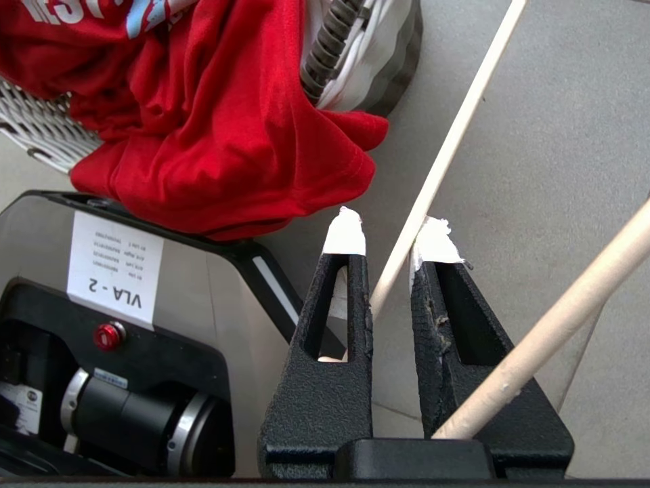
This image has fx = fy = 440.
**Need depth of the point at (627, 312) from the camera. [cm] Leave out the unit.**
52.6

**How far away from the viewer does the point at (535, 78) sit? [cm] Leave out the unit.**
51.8

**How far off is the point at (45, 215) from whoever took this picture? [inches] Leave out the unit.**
17.6

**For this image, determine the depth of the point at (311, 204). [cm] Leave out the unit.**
26.8

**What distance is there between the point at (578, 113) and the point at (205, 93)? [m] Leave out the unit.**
0.456

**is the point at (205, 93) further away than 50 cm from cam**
no

